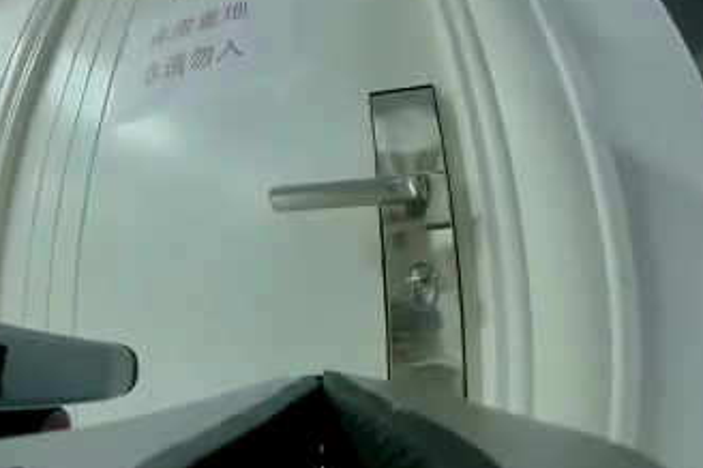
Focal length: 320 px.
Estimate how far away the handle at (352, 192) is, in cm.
26.0
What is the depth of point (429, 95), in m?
0.318
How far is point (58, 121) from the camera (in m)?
0.498
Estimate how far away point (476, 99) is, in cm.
27.8
